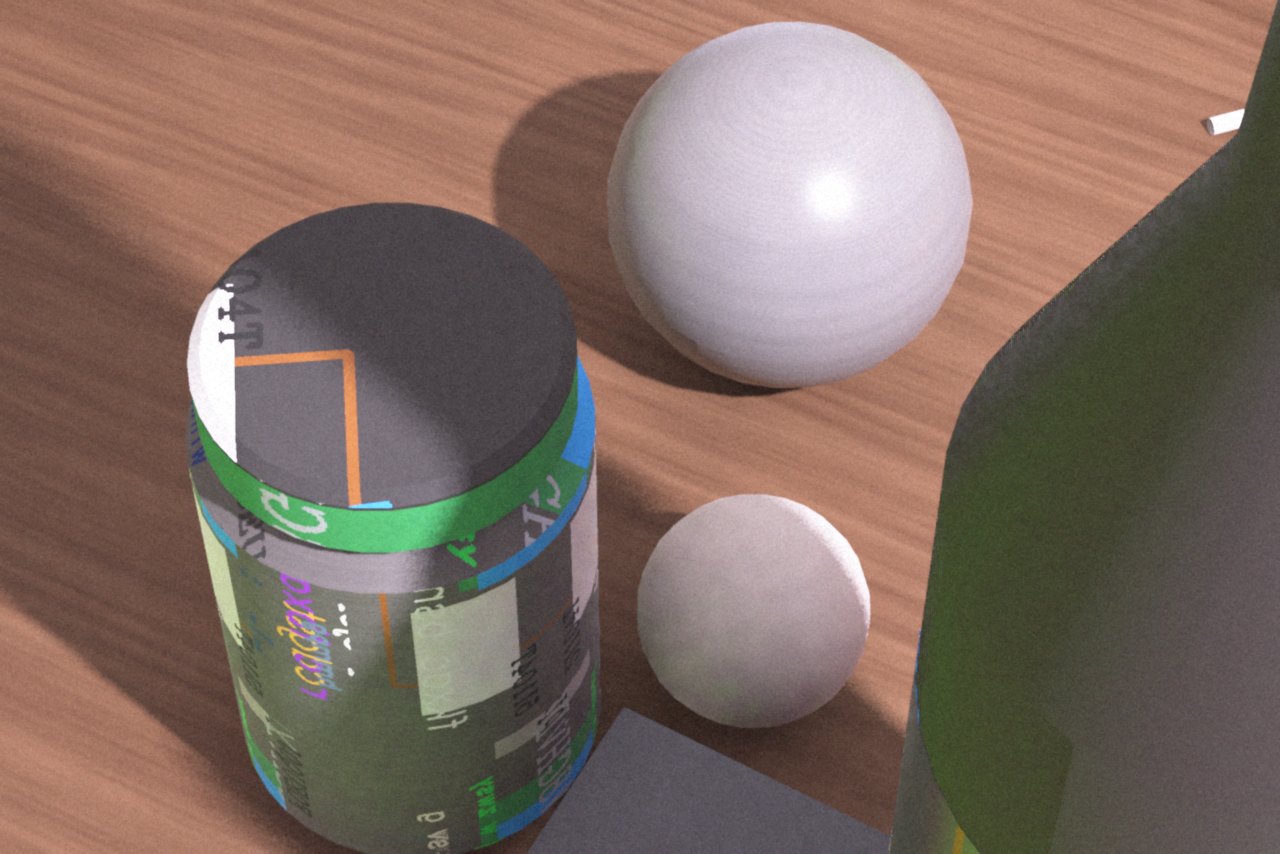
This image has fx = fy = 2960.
camera to the point at (863, 154) distance pls
Give it in mm. A rough figure will do.
Answer: 510
What's farther from the viewpoint: the jar at (400, 524) or the ball at (753, 611)?
Answer: ball
i need the depth for the point at (241, 441)
Give it in mm. A rough figure will do.
Answer: 419
I'm wondering how far the ball at (753, 611) is from the jar at (400, 524). Give it in mm. A rough figure will do.
Answer: 86
What distance separates the point at (831, 474) from the camera? Give it in mm. A rough figure will do.
Answer: 546
Is the point at (393, 396) less than 800 mm out from the lens? True or false?
Answer: true
